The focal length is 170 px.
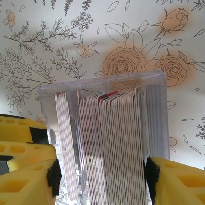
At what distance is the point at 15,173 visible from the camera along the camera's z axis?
0.237ft

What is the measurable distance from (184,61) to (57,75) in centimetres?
12.6

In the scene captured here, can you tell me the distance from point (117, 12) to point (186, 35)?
62mm

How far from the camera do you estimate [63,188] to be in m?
0.20

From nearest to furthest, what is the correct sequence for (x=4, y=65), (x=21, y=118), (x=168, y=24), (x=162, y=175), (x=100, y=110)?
(x=162, y=175), (x=100, y=110), (x=168, y=24), (x=21, y=118), (x=4, y=65)

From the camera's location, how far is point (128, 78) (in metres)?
0.15

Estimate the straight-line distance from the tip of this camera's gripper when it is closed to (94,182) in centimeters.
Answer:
2.1

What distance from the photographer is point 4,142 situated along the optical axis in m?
0.12

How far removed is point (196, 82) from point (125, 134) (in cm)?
8.2

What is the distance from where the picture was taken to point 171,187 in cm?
6.4

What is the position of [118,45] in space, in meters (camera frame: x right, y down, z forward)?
(0.015, -0.053, 0.153)

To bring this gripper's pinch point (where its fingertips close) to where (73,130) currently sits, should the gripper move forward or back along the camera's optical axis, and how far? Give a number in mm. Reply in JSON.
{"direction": "forward", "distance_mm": 30}

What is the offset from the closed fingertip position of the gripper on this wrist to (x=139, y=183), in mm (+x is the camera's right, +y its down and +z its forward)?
(21, 11, 2)

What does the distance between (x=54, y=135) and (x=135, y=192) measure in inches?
3.73

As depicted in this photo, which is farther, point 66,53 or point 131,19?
point 66,53

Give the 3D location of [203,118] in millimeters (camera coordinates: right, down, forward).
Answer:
(82, 13, 135)

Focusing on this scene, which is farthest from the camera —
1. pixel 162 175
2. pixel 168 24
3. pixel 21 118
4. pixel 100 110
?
pixel 21 118

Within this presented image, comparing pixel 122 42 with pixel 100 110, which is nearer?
pixel 100 110

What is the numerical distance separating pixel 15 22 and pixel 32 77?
6.9cm

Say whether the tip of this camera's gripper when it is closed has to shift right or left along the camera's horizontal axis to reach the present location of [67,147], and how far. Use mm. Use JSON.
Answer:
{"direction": "left", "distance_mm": 27}

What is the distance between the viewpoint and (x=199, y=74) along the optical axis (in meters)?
0.13

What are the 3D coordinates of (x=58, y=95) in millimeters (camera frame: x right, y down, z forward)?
(-33, -5, 124)

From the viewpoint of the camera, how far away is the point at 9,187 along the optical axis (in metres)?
0.07

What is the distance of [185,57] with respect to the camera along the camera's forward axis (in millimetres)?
135

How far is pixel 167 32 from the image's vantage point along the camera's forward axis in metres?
0.14

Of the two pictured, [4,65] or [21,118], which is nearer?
[21,118]

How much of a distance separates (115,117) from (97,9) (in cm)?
11.6
